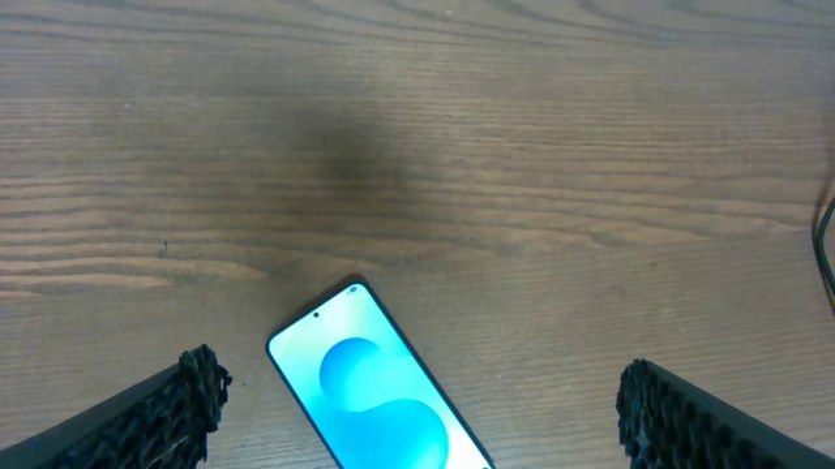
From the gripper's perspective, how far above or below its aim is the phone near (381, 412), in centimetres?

down: 14.0

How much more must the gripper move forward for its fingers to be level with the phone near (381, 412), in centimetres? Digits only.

11.5

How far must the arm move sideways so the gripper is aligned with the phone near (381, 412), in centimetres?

left: 2.4

